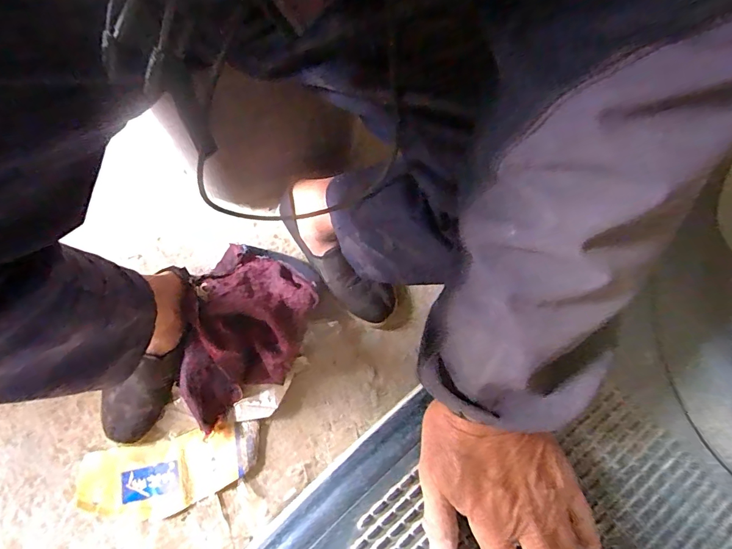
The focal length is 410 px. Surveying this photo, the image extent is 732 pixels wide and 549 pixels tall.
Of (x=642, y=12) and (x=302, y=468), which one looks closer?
(x=642, y=12)

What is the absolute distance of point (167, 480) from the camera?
0.55 meters

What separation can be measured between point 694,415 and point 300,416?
0.45m

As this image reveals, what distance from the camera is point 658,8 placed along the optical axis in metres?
0.14

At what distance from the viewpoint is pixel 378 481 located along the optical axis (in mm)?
291

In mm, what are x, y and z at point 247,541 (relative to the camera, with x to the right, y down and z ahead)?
(-160, 358, 542)

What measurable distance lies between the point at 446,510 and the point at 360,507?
5.8 cm

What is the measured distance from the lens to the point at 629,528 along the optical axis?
0.984ft

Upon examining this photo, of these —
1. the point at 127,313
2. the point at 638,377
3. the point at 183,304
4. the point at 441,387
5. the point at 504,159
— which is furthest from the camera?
the point at 183,304

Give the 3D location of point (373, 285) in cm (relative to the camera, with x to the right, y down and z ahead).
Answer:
(0.8, 1.7, 62.6)

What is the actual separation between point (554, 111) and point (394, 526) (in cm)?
26.7

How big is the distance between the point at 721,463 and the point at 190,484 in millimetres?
567

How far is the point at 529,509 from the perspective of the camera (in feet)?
0.84

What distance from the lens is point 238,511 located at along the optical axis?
1.793ft

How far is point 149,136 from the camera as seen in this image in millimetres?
639

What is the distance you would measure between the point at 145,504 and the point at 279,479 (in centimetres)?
18.3

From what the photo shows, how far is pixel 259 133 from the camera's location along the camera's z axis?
0.53 m

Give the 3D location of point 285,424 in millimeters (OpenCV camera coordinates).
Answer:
(-118, 216, 589)

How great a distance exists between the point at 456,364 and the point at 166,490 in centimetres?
49.7

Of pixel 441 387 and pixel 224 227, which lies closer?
pixel 441 387

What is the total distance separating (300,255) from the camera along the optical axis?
0.66 meters

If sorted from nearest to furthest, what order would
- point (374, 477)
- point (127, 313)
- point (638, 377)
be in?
1. point (374, 477)
2. point (638, 377)
3. point (127, 313)
